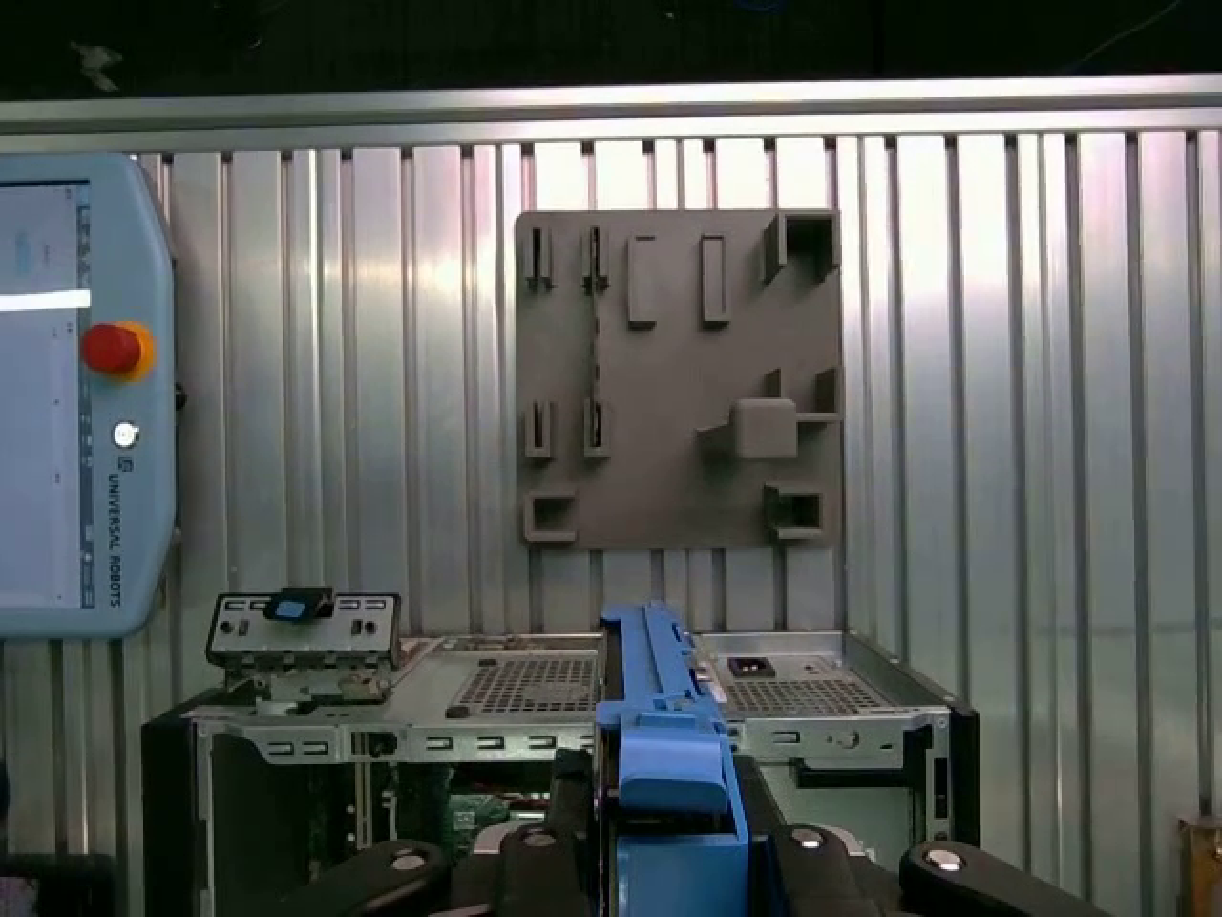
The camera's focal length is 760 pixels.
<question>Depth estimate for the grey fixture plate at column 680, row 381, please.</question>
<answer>About 481 mm</answer>
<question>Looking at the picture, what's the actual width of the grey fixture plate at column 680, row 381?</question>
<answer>About 199 mm</answer>
